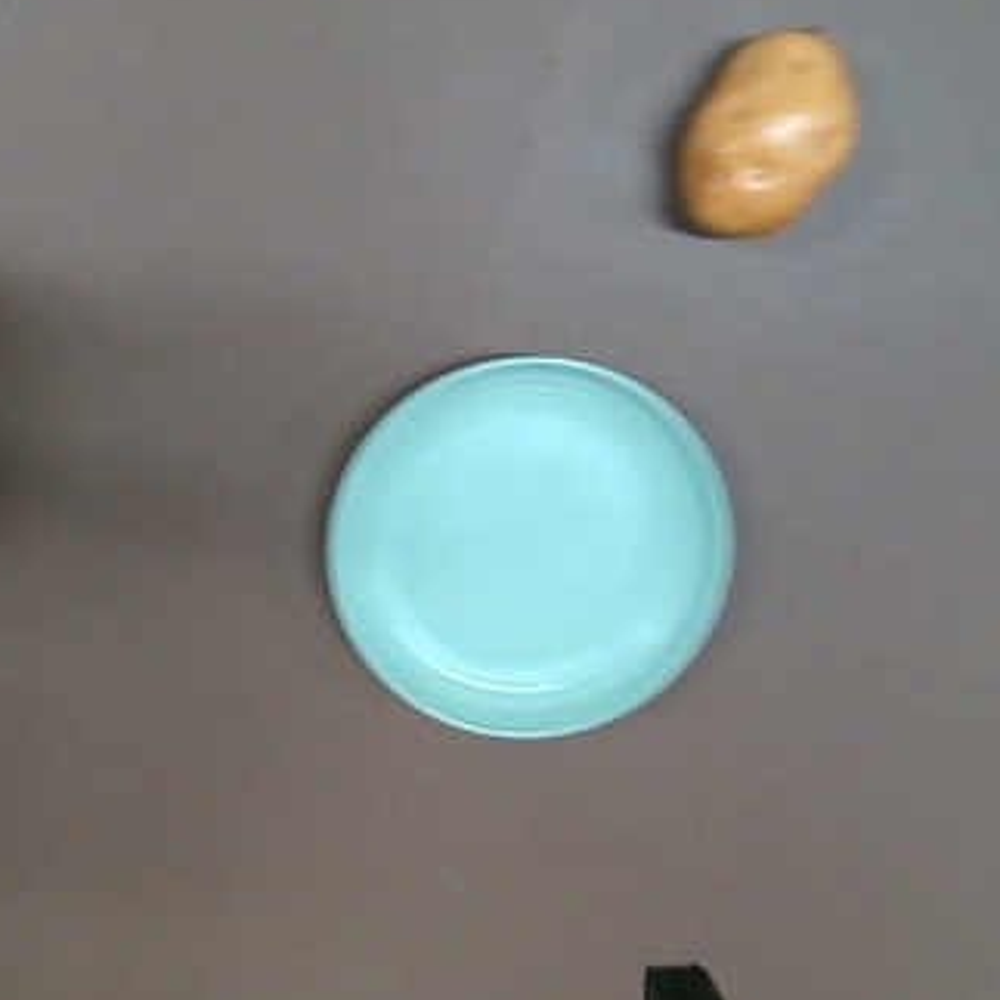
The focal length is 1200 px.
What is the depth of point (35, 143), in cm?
57.7
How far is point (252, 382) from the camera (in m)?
0.605
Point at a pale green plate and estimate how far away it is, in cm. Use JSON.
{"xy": [527, 546], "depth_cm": 61.3}
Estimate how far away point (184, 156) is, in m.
0.576
